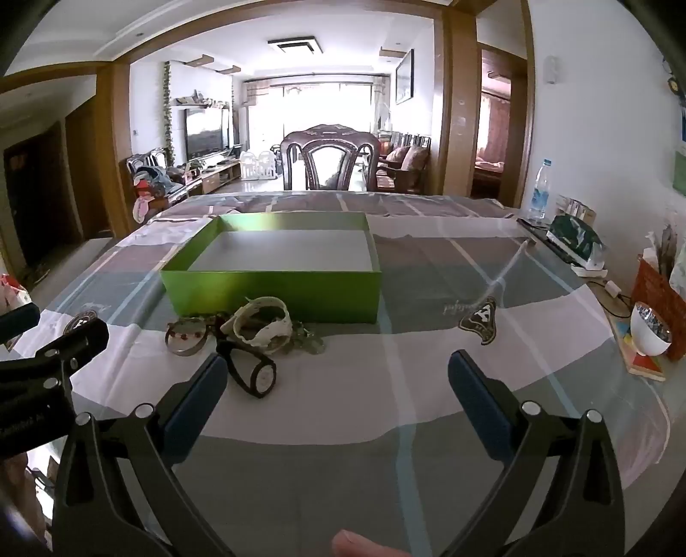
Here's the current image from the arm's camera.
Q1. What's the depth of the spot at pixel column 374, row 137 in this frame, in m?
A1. ~1.042 m

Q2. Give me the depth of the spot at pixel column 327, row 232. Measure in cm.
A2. ~46.1 cm

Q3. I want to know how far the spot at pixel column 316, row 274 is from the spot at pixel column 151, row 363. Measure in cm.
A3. ~22.9 cm

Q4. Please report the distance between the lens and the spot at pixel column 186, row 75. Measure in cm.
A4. ~279.7 cm

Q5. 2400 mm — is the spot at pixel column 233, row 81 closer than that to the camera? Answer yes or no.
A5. no

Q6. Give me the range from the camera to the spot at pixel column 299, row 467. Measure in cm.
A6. ~17.0 cm

